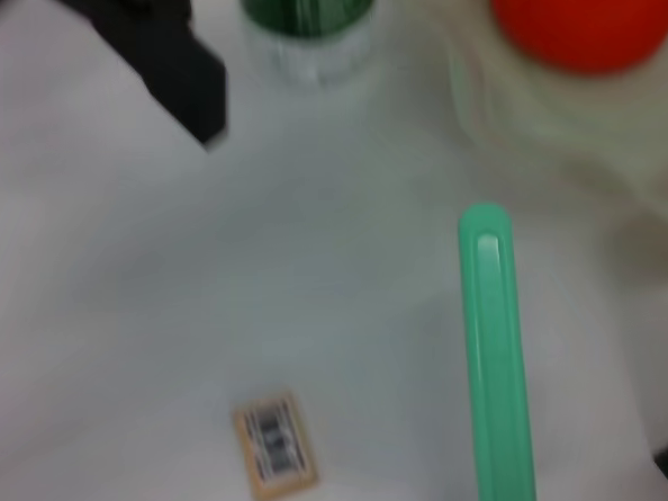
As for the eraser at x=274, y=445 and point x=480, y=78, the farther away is point x=480, y=78.
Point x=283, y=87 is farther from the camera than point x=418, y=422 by 6 cm.
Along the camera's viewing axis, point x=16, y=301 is 26 cm out.
